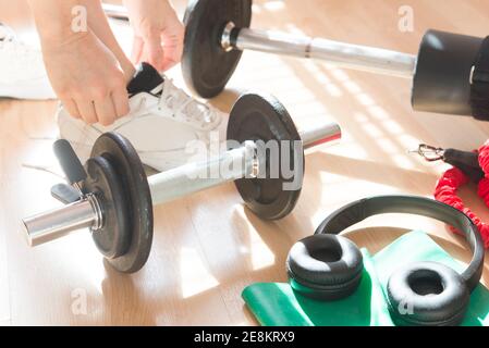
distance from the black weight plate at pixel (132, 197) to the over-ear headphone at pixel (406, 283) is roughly 0.286 m
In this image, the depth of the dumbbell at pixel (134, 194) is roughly 1.077 m.
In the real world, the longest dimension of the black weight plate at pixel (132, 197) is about 0.134 m.
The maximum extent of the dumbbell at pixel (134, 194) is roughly 0.344 m.
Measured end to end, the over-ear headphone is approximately 0.193 m.
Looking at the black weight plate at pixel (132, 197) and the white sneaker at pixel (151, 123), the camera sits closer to the black weight plate.
